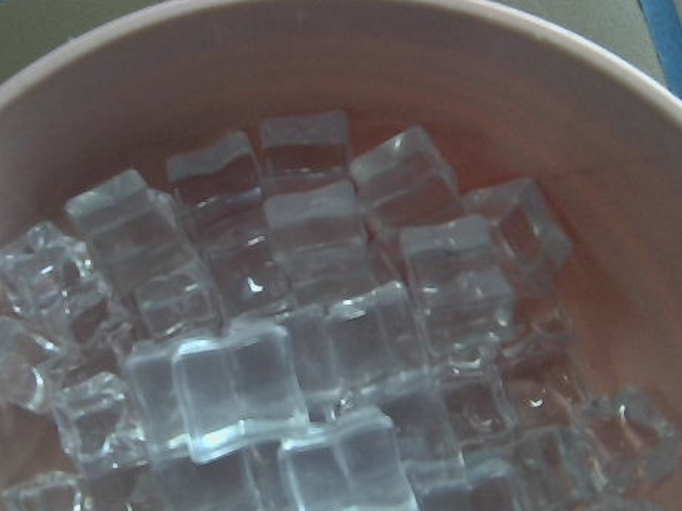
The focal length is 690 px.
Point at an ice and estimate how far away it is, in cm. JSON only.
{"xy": [346, 487], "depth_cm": 15.2}
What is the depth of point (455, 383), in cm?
17.0
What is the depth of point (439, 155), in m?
0.174
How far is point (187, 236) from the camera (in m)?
0.173
